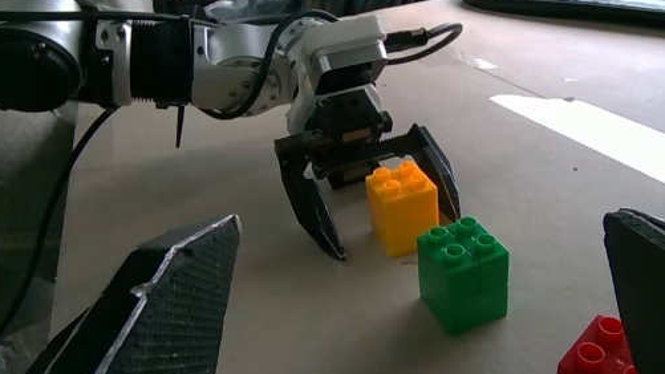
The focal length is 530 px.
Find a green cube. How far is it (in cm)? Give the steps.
Location: (463, 264)
Endpoints: (447, 227), (482, 323)
Size in the image = sqrt((482 - 447)^2 + (323 - 227)^2) = 102 px
Physical size ≈ 4.6 cm
Distance = focal length * physical size / size in the image = 530 * 4.6 / 102 = 23.9 cm
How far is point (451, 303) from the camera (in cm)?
22.8
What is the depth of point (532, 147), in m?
0.378
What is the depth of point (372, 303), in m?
0.260
